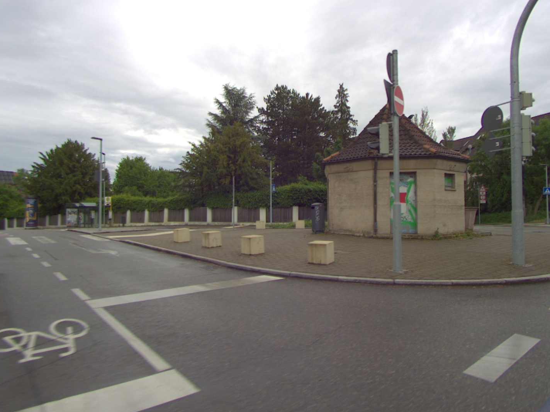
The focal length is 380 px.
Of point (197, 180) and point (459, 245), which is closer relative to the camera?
point (459, 245)

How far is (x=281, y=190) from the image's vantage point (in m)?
32.6

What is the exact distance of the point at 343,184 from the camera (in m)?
13.7

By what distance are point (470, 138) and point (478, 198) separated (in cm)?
2837

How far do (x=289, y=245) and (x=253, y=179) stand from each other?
85.7ft

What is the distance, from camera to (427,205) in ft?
41.1

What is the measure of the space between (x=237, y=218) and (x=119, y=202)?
16.5 metres

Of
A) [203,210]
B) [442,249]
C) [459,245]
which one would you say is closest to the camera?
[442,249]

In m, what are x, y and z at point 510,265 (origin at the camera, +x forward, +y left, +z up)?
(8.19, -4.92, -1.18)

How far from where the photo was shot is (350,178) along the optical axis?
1348 centimetres

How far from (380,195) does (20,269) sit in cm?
1017

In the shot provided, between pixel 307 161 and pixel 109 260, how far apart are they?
39.1 meters

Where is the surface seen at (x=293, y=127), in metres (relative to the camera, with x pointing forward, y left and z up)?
(45.57, -2.23, 9.02)

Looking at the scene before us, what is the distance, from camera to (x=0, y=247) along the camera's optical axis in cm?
1256

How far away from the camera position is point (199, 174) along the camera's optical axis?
3600cm

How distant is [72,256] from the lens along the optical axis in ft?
33.9

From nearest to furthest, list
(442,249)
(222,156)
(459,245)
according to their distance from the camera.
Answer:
(442,249) < (459,245) < (222,156)

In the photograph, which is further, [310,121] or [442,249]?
[310,121]

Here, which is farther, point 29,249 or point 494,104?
point 29,249

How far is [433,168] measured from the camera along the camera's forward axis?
492 inches

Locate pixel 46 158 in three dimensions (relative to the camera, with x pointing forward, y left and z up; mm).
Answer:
(47065, 28678, 5767)

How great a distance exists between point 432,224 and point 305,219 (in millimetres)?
9348

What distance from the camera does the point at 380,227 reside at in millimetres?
12683
